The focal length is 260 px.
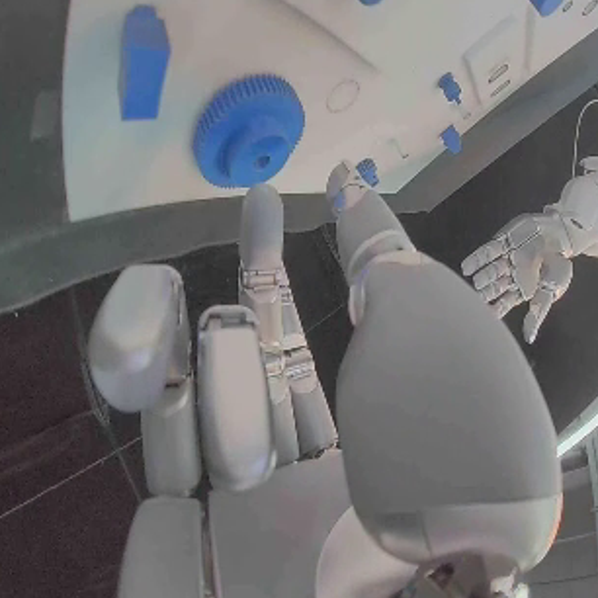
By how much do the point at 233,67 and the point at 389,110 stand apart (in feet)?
0.434

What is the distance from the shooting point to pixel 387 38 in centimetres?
10.0

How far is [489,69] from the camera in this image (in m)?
0.151

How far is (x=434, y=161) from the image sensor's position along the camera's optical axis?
0.332 m

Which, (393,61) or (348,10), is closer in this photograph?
(348,10)

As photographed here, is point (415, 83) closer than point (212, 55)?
No

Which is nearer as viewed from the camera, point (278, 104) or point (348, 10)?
point (348, 10)

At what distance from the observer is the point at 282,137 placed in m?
0.120

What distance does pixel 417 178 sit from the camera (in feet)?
1.221

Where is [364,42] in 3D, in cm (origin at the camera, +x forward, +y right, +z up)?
(9.8, 2.7, 9.7)

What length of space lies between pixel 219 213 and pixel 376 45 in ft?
0.478

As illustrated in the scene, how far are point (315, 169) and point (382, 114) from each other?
0.212 ft

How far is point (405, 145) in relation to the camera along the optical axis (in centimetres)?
24.6

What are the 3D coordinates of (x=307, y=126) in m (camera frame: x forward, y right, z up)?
(0.156, 0.003, 0.089)

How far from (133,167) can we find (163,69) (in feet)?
0.229

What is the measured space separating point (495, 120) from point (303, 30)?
36.7 cm

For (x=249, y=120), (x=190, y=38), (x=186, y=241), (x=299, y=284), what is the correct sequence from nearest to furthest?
(x=190, y=38) < (x=249, y=120) < (x=186, y=241) < (x=299, y=284)

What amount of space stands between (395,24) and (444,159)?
0.323m

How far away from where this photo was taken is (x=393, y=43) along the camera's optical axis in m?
0.106

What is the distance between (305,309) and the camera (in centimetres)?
85.8

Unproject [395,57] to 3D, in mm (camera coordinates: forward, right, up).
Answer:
(116, 49, 108)

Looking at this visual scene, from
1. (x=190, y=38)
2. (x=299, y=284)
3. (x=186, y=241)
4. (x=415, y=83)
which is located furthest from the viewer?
(x=299, y=284)

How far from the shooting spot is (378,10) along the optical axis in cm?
8.4
